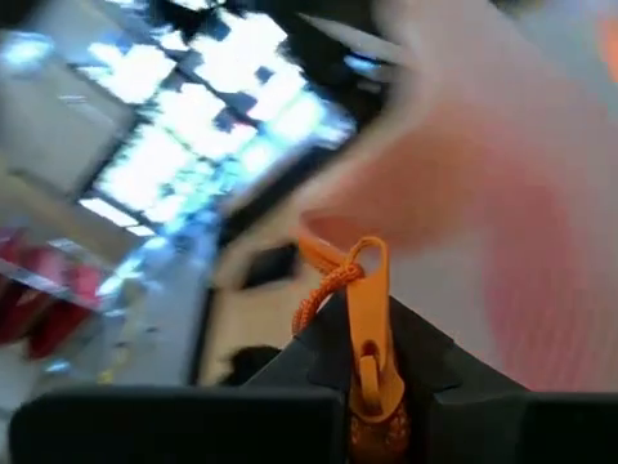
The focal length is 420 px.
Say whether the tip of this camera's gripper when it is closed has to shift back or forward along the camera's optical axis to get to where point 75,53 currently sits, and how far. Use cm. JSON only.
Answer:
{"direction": "forward", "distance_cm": 272.0}

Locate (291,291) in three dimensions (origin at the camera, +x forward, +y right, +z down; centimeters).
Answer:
(53.5, -2.2, 7.7)

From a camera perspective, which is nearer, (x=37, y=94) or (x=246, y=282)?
(x=246, y=282)

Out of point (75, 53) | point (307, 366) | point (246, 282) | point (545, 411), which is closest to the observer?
point (545, 411)

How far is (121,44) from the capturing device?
287.5 cm

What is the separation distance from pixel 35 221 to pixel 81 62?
1.292 metres

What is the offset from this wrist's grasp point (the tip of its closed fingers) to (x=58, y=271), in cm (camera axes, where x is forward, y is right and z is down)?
(318.5, -196.5, 28.7)

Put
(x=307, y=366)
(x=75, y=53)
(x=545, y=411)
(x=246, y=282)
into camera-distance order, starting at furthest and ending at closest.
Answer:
(x=75, y=53)
(x=246, y=282)
(x=307, y=366)
(x=545, y=411)

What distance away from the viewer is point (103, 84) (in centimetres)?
296.3

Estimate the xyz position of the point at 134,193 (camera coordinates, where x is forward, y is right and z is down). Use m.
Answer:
(3.404, -1.404, -0.306)

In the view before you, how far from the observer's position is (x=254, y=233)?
27.53 inches

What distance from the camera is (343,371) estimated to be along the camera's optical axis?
0.206 feet

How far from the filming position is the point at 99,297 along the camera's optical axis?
3424mm

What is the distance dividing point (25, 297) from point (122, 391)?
388.6cm

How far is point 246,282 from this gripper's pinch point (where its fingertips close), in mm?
533

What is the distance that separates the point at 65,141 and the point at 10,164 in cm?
42.8

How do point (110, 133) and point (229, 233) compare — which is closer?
point (229, 233)

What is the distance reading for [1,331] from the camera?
10.885ft

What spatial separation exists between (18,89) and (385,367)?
3.535 metres

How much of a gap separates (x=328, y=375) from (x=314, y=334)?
0.049 ft

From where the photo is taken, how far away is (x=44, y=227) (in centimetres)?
333.4

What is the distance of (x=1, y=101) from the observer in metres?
2.855

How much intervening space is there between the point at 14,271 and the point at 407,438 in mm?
3710

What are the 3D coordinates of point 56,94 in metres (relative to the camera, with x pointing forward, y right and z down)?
(2.912, -1.738, -0.943)

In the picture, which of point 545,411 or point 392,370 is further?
point 392,370

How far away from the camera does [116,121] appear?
3101 millimetres
